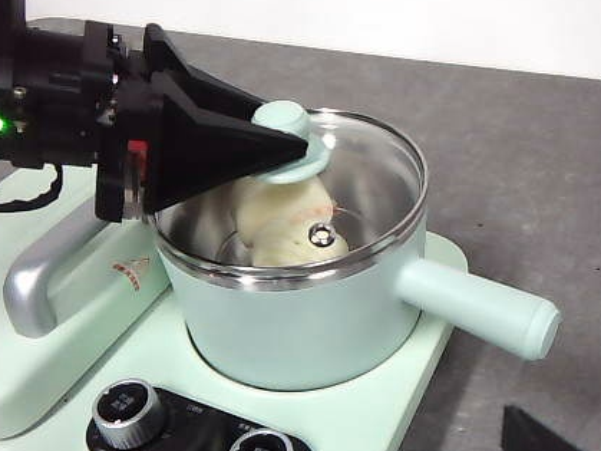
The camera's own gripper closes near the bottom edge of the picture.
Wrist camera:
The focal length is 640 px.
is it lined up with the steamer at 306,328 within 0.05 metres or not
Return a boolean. False
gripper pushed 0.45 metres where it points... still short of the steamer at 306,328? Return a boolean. False
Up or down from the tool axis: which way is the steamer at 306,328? Down
